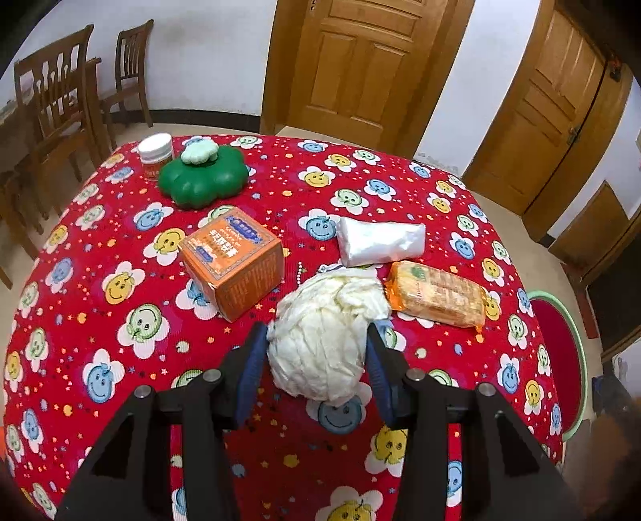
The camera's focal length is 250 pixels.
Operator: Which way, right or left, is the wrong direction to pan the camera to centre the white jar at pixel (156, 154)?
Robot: Right.
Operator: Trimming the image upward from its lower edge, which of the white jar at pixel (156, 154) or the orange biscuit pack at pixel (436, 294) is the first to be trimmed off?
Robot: The orange biscuit pack.
